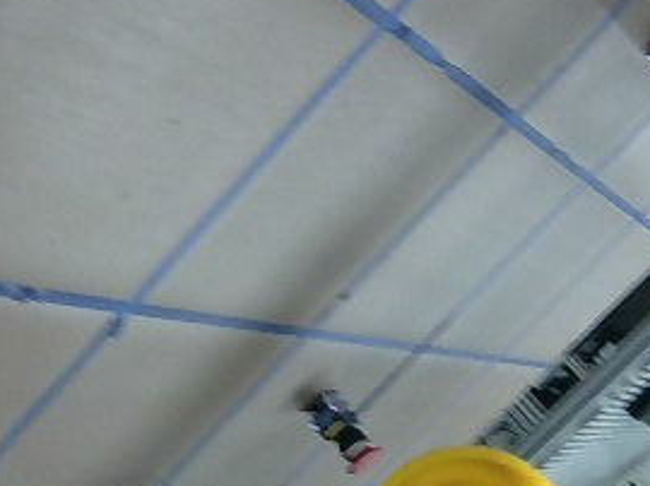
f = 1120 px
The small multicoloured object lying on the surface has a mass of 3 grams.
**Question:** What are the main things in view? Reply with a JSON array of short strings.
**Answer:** ["pale surface", "blue lines", "small multicoloured object with a pink end", "yellow rounded object", "grey ridged structure"]

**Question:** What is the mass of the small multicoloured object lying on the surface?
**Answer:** The small multicoloured object has a mass of 3 grams.

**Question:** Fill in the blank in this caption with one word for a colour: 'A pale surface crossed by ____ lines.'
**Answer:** Blue

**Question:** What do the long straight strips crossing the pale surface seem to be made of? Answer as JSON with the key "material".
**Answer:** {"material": "tape"}

**Question:** What depth does the camera see the point @ [470, 477] at? In inches, please. Round it. Answer in a sentence.
**Answer:** The point @ [470, 477] sits about 8 in away.

